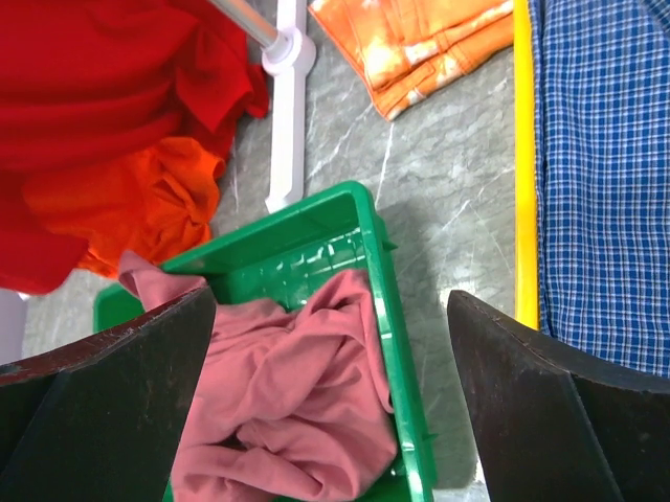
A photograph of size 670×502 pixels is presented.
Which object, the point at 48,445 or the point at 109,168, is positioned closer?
the point at 48,445

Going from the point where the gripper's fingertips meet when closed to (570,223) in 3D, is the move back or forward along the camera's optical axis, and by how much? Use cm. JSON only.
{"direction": "forward", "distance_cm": 8.6}

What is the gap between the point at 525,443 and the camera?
8.7 cm

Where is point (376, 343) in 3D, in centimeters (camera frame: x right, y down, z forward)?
(2.3, 6.7, 29.1)

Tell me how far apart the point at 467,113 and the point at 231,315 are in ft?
0.860

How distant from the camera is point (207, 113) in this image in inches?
18.38

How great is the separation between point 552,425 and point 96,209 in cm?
51.3

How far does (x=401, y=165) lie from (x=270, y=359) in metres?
0.202

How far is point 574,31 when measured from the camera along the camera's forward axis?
0.798 ft

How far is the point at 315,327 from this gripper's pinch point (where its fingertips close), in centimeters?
15.3

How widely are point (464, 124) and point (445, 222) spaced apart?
0.281 feet

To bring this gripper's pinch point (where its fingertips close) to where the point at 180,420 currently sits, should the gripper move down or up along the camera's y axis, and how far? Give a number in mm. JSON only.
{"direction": "down", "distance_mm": 33}

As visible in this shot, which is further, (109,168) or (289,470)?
(109,168)

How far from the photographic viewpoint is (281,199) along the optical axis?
0.408 metres

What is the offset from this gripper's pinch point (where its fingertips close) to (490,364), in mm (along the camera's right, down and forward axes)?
(44, 12, -42)

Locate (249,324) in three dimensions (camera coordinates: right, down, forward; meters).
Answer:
(-0.077, 0.062, 0.338)

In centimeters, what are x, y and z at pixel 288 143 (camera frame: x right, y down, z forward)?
(-5.6, -10.8, 42.4)

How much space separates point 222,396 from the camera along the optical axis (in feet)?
1.142

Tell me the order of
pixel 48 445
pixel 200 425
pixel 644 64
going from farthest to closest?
pixel 200 425, pixel 644 64, pixel 48 445

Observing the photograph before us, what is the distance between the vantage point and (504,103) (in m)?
0.334

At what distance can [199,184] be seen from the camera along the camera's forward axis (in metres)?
0.475

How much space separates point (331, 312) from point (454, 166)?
0.160 meters

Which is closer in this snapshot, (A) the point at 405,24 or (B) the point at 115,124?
(A) the point at 405,24

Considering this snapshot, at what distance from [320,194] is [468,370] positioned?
23.3 cm

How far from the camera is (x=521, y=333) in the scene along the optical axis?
10.1 cm

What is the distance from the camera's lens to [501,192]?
32.2 cm

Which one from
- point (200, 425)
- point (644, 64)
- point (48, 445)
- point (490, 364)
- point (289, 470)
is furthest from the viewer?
point (200, 425)
